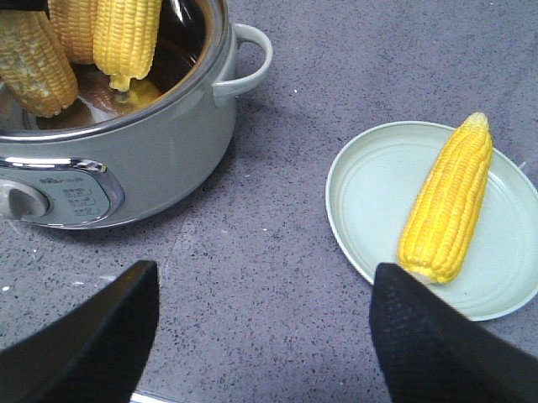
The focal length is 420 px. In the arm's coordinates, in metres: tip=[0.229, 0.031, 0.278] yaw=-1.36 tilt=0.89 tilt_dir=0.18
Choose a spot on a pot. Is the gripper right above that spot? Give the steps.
Pot: pixel (118, 157)
Where the gripper would land: (251, 376)
Error right in the picture ≈ -0.093 m
Error up in the picture ≈ 0.120 m
Picture right, in the arm's axes = (cos(yaw), sin(yaw)) = (cos(-1.36), sin(-1.36)) = (0.209, -0.978)
Picture up, in the arm's axes = (-sin(yaw), cos(yaw)) = (0.978, 0.209)
Move = error right × picture right + error up × picture up = -0.093 × (0.209, -0.978) + 0.120 × (0.978, 0.209) = (0.098, 0.116) m
Goal = tip + move = (0.229, 0.031) + (0.098, 0.116) = (0.327, 0.147) m
Length of the move = √(0.098² + 0.116²) = 0.152 m
Lined up (within 0.02 m)? 0.152 ≥ 0.02, so no
